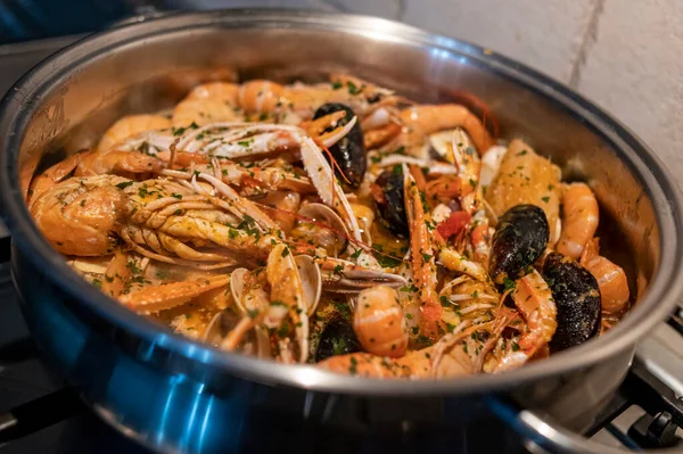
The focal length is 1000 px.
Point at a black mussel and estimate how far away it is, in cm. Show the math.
Pixel: (572, 300)
Endpoints: (562, 255), (578, 344)
Size in the image = sqrt((578 - 562)^2 + (344 - 255)^2) = 90 px
Real size: about 4.2 cm
Depth = focal length * real size / size in the image = 1000 * 4.2 / 90 = 46.7 cm
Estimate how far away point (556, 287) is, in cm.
47.6
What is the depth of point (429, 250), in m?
0.490
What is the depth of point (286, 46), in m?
0.596
